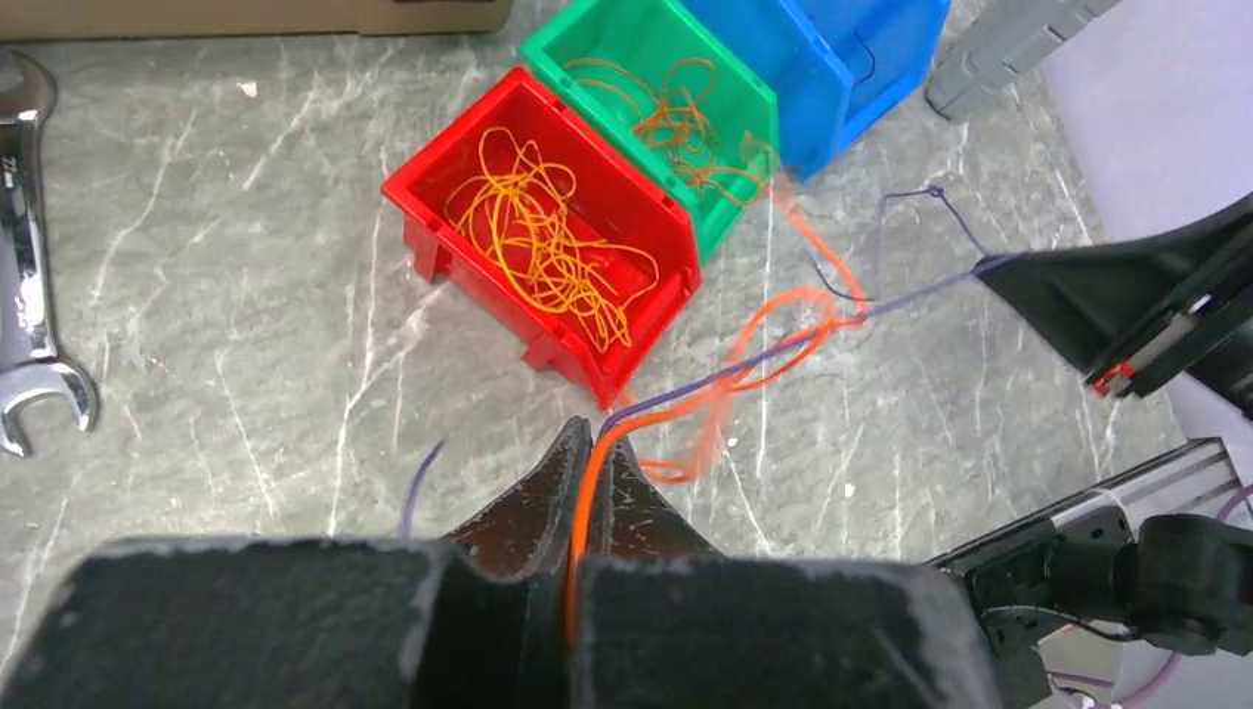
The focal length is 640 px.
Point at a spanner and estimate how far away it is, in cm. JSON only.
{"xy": [40, 375], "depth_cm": 33.0}
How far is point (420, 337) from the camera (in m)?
0.405
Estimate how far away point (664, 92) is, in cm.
49.0
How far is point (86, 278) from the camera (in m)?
0.350
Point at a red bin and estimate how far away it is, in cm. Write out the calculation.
Location: (624, 213)
Opposite edges: (433, 139), (661, 331)
Size in pixels = √((661 − 433)² + (331 − 139)²) = 298 px
Physical size ≈ 18.2 cm
Distance = focal length × physical size / size in pixels = 640 × 18.2 / 298 = 39.1 cm
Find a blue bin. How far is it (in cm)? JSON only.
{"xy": [763, 28], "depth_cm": 45.0}
